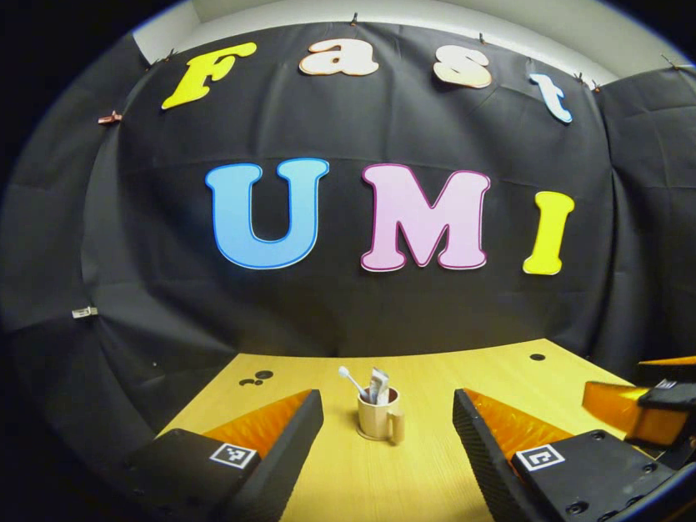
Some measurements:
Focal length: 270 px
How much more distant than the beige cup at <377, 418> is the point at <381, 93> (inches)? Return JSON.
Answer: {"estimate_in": 10.3}
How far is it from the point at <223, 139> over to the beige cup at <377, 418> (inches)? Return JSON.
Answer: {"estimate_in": 34.0}
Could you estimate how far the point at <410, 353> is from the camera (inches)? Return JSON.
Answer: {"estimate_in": 28.7}
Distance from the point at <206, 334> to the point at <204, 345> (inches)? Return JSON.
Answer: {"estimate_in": 1.5}
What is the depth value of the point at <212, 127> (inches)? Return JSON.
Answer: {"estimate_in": 25.5}
